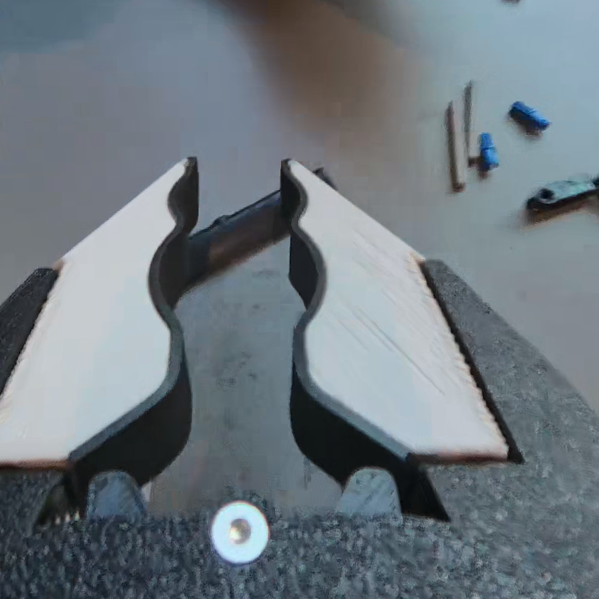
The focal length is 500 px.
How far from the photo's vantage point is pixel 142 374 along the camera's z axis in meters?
0.07

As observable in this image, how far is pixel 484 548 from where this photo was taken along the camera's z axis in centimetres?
5.8

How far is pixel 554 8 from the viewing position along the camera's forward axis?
218 millimetres

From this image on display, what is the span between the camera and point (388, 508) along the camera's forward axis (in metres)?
0.06

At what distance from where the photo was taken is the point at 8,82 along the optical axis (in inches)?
7.98

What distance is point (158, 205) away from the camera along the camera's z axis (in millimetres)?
107

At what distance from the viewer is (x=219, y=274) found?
0.18 m

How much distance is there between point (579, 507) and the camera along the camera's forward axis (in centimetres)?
6.7

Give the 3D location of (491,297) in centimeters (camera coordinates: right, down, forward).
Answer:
(6.4, -0.3, 18.2)

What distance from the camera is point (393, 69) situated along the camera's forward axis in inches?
8.18

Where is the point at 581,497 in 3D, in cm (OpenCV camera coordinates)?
(3.2, 2.2, 6.8)
